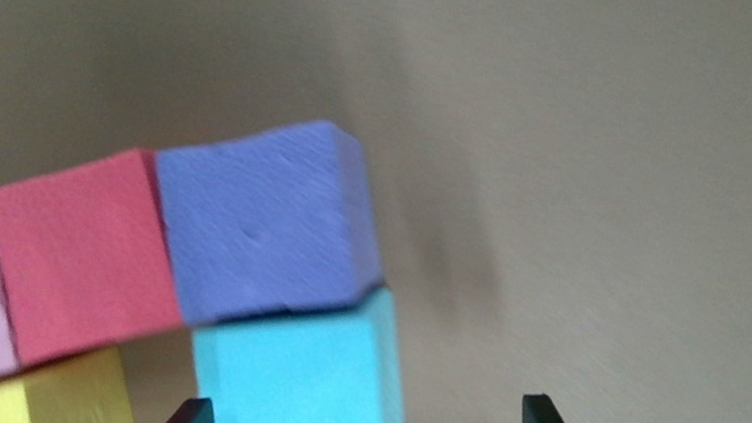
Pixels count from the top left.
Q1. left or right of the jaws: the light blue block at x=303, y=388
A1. left

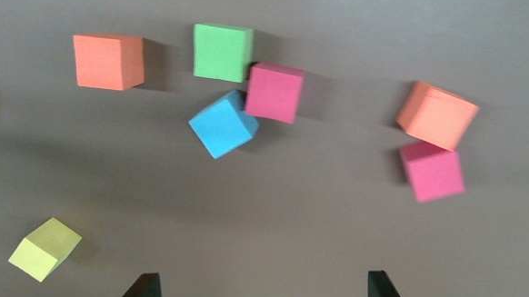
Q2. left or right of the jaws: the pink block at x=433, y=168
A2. right

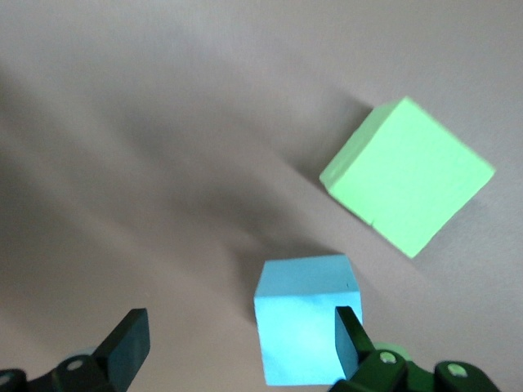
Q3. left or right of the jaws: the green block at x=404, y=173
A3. right

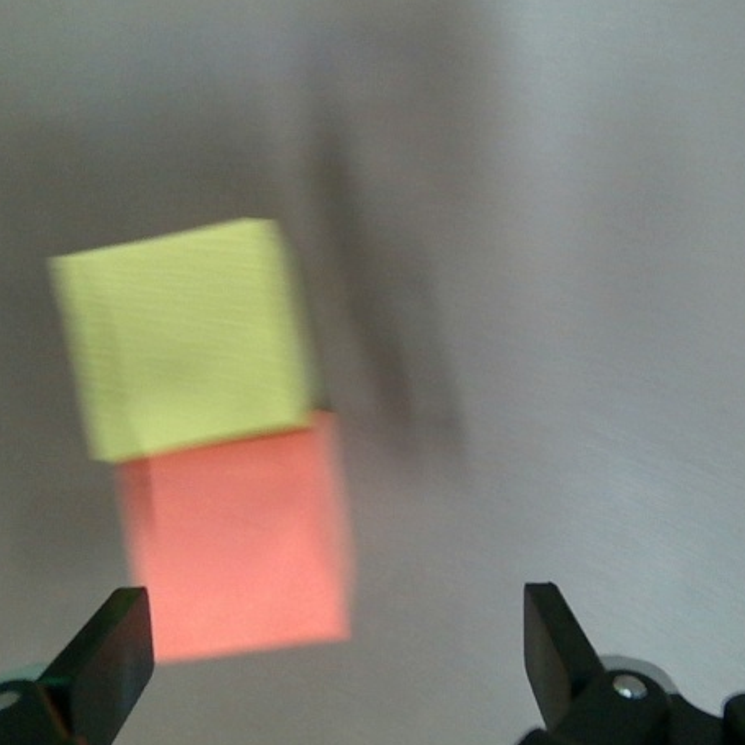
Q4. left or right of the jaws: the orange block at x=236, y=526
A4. left

